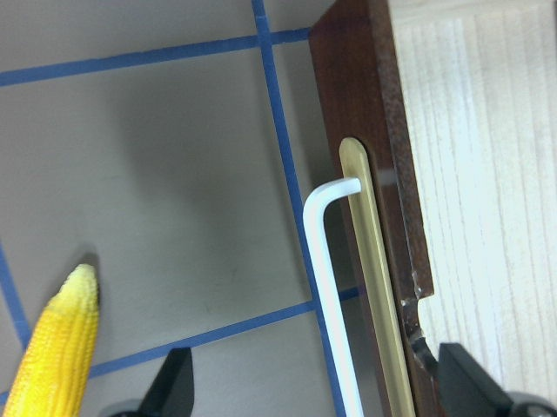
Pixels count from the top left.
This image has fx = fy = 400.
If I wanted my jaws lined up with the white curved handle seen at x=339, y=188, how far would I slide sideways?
It comes to 2.0 centimeters to the right.
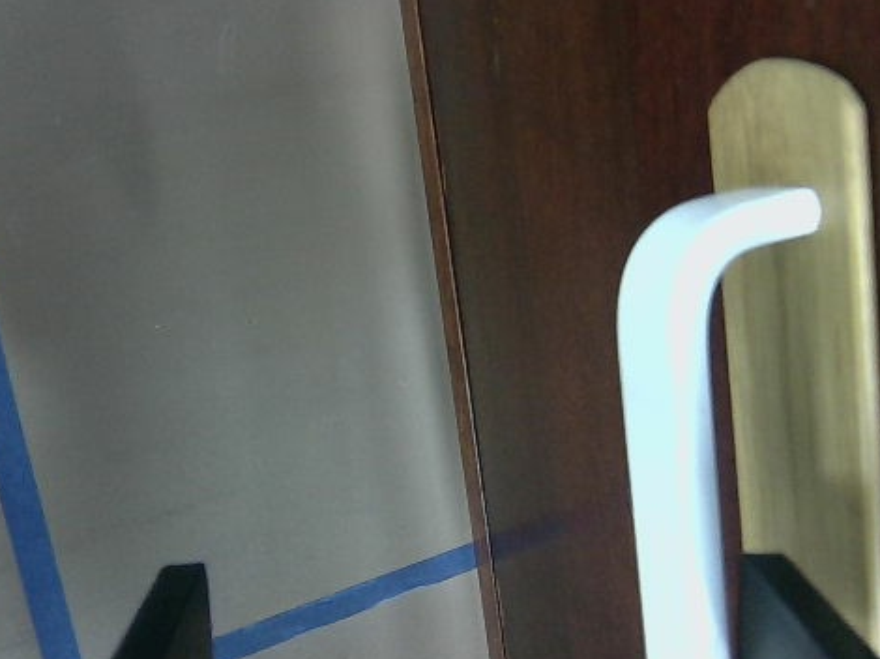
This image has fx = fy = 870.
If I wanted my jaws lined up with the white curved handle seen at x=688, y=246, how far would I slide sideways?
It comes to 3.2 centimeters to the right.
